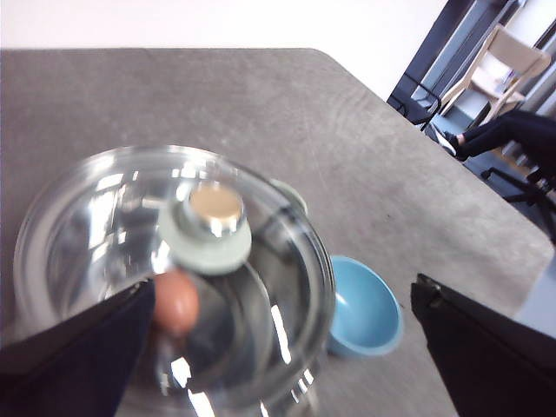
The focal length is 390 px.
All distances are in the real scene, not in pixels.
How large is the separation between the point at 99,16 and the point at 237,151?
12.85 inches

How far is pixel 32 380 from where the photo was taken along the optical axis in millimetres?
76

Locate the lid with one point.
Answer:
[174,269]

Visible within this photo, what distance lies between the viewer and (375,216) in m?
0.67

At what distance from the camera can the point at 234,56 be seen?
0.89 m

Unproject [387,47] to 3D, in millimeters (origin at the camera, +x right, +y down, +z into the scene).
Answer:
(359, -567, 1388)

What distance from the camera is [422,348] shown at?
20.08 inches

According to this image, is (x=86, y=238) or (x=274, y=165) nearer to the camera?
(x=86, y=238)

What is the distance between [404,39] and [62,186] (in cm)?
140.2

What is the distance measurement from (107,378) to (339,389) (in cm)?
37.6

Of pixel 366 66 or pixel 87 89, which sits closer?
pixel 87 89

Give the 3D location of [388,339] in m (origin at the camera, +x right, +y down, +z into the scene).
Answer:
(0.115, 0.144, 0.438)

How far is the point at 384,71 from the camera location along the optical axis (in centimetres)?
152.6

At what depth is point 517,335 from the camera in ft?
0.29

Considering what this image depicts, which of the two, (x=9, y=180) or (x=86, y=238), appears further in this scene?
(x=9, y=180)

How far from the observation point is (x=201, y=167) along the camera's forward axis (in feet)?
1.25

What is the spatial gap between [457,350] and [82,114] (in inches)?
23.93

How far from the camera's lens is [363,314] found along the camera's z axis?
0.49 meters
